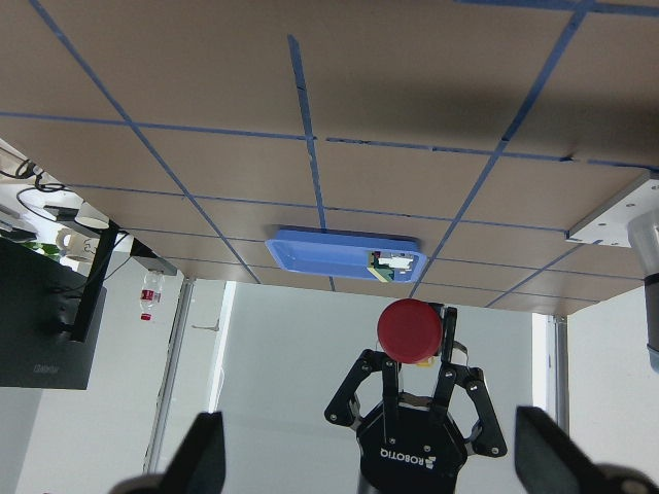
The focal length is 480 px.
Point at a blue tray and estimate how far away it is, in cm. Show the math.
Position in the image: (327, 254)
Edges: (269, 248), (424, 263)
Apparent size = sqrt((424 - 269)^2 + (263 - 248)^2) = 156 px
True size: about 32.9 cm
Distance = focal length * true size / apparent size = 480 * 32.9 / 156 = 101.2 cm
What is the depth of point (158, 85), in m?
0.547
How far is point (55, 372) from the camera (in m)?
1.266
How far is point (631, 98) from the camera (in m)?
0.473
